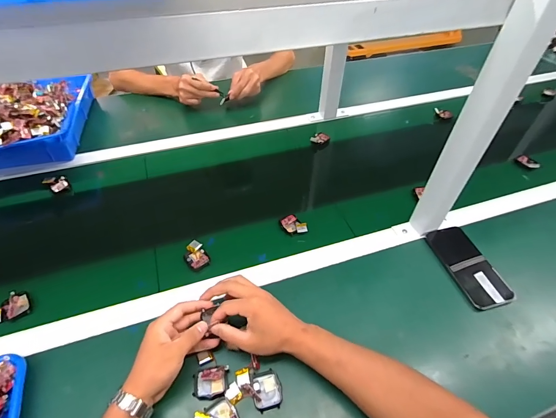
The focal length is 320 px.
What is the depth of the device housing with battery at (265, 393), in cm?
43.5
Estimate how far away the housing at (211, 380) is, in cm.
43.8
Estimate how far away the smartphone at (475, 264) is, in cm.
58.3
